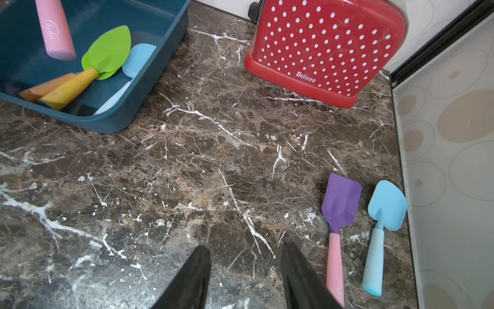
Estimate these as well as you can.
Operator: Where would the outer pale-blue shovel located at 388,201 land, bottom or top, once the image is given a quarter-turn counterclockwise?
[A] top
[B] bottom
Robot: [A] top
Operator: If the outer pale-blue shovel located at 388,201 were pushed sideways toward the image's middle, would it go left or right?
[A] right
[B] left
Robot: [B] left
